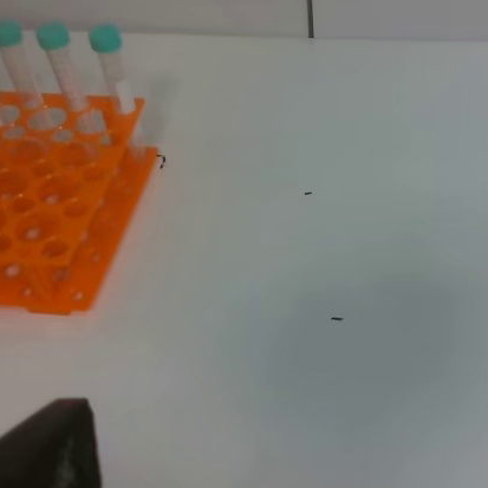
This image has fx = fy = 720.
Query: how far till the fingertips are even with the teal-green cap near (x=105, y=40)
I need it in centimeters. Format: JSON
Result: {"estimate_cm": 40.5}
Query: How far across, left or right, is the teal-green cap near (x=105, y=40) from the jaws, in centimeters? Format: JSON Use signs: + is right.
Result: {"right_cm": -14.4}
